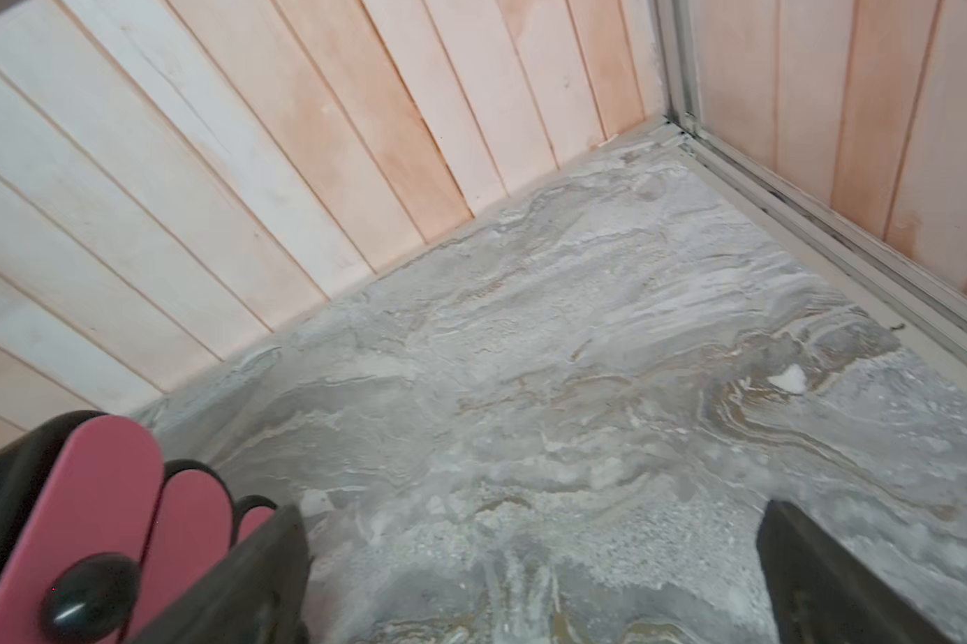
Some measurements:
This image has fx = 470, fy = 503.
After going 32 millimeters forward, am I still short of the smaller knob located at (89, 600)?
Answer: Yes.
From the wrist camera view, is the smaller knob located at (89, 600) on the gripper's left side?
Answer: Yes.
